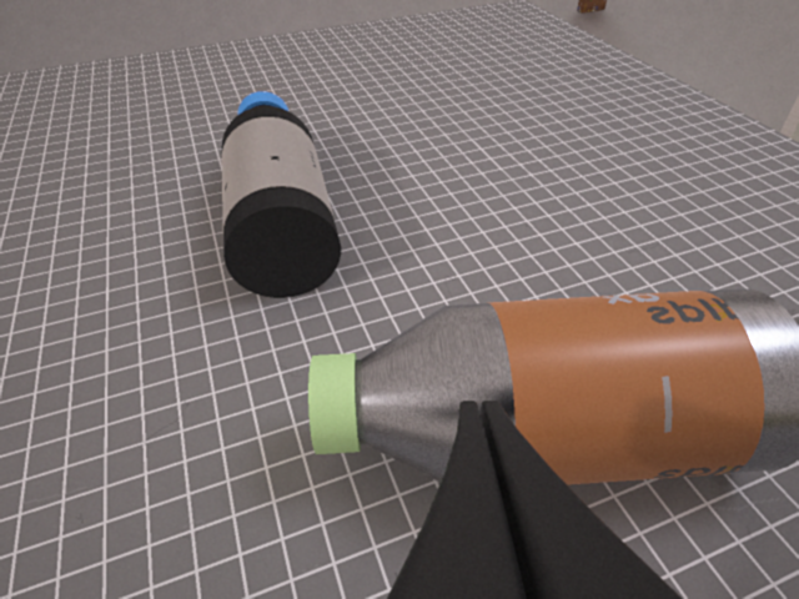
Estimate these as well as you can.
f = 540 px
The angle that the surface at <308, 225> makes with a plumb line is 0 deg.
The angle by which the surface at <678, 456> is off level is 81 deg.
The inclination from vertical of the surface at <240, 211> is 55 deg.
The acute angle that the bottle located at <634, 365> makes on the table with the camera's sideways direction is 4 deg.
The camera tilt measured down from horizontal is 44 deg.
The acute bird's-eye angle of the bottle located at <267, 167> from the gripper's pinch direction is 76 deg.
